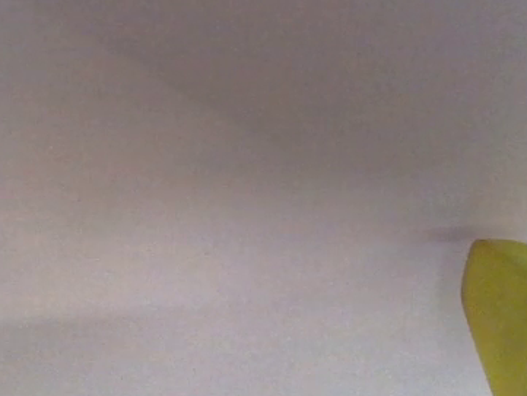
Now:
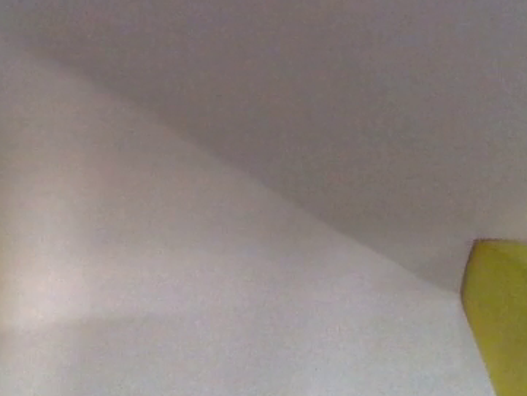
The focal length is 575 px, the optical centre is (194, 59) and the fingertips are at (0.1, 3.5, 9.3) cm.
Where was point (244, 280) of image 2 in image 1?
[240, 272]
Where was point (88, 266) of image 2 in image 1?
[91, 260]
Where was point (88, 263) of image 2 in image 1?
[91, 257]
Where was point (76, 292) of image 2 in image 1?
[80, 285]
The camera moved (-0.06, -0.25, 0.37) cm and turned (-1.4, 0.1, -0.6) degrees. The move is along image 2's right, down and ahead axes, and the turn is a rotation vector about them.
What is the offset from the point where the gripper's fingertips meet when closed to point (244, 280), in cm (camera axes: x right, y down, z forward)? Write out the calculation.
In image 1: (240, 272)
Lens distortion: small
Corrected for the turn = (240, 272) rotated by (1.4, -0.1, 0.6) degrees = (236, 257)
Shift in y = 257 - 280 = -23 px
Pixels from centre = 257 - 59 = 198 px
Depth = (focal length · move down - pixels from centre · move ahead) / shift = (575 · (-0.25) - 198 · 0.37) / (-23) = (-143.75 - 73.26) / (-23) = -217.01 / (-23) = 9.4 cm
Right of the camera = (x - centre x) · depth / focal length = (244 - 194) · 9.4 / 575 = 0.8 cm
Down from the camera = (y - centre y) · depth / focal length = (280 - 59) · 9.4 / 575 = 3.6 cm
From the fingertips = (right, down, depth) - fingertips = (0.8, 3.6, 9.4) - (0.1, 3.5, 9.3) = (0.7, 0.1, 0.1) cm
Would the fingertips close on that exact spot? yes
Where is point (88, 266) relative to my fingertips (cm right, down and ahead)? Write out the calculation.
In image 1: (91, 260)
Lens distortion: small
Corrected for the turn = (91, 260) rotated by (1.4, -0.1, 0.6) degrees = (89, 243)
Shift in y = 243 - 266 = -23 px
Pixels from centre = 243 - 59 = 184 px
Depth = (focal length · move down - pixels from centre · move ahead) / shift = (575 · (-0.25) - 184 · 0.37) / (-23) = (-143.75 - 68.08) / (-23) = -211.83 / (-23) = 9.2 cm
Right of the camera = (x - centre x) · depth / focal length = (88 - 194) · 9.2 / 575 = -1.7 cm
Down from the camera = (y - centre y) · depth / focal length = (266 - 59) · 9.2 / 575 = 3.3 cm
From the fingertips = (right, down, depth) - fingertips = (-1.7, 3.3, 9.2) - (0.1, 3.5, 9.3) = (-1.8, -0.2, -0.1) cm
Would the fingertips close on that exact spot? yes
